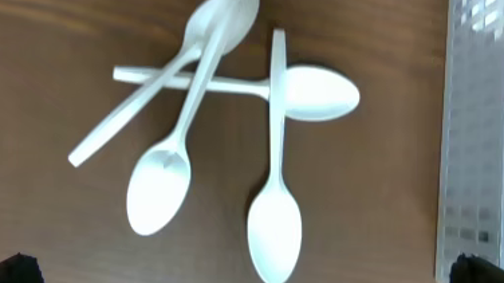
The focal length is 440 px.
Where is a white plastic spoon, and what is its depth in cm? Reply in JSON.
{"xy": [160, 183], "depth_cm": 28.0}
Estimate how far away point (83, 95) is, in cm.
29.5
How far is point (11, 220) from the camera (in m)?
0.28
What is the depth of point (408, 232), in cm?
30.4
